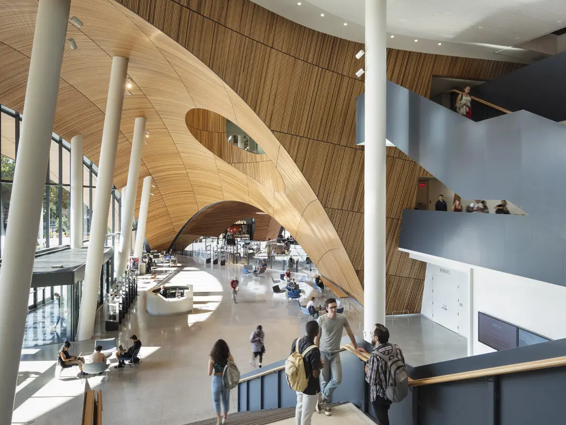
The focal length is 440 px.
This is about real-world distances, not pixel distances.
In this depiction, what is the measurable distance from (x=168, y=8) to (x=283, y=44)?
9.43 feet

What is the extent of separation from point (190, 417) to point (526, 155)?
686cm

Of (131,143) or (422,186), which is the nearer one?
(422,186)

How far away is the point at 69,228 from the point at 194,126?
702cm

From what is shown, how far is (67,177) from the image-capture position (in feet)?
64.3

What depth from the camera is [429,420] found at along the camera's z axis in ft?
13.6

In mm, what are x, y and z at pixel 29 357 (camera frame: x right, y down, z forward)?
(-6538, 3747, 12061)

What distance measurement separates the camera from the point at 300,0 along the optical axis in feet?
29.7

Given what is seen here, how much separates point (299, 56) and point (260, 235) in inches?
1378

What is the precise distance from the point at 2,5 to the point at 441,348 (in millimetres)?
12480

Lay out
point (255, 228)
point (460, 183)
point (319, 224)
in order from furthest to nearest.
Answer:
point (255, 228) → point (319, 224) → point (460, 183)

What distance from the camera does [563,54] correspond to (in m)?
8.85

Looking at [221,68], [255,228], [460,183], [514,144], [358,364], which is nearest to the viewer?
[358,364]

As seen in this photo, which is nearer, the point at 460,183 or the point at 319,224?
the point at 460,183

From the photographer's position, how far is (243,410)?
835 cm

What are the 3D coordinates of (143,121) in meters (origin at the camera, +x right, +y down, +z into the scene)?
(-5.60, -3.67, 18.19)

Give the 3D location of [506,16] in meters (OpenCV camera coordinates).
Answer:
(4.96, -4.35, 9.43)

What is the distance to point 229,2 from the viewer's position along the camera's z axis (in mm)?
9113

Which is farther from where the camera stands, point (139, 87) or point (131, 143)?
point (131, 143)

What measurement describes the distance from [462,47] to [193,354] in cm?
1065

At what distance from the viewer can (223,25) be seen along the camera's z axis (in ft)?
30.1

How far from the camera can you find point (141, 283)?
2333 centimetres

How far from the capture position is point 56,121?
17.0 meters
